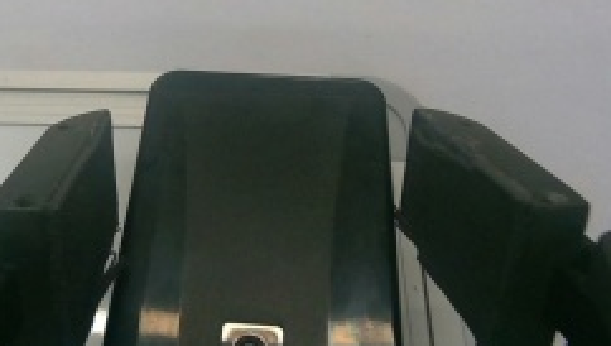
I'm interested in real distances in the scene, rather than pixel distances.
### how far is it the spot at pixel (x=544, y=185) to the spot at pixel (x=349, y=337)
1.3 inches

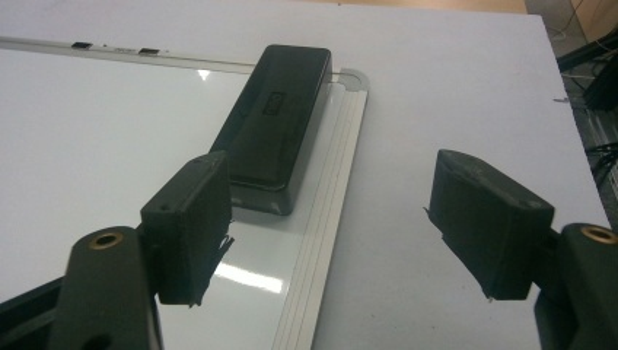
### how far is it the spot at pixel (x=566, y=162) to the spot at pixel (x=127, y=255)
9.8 inches

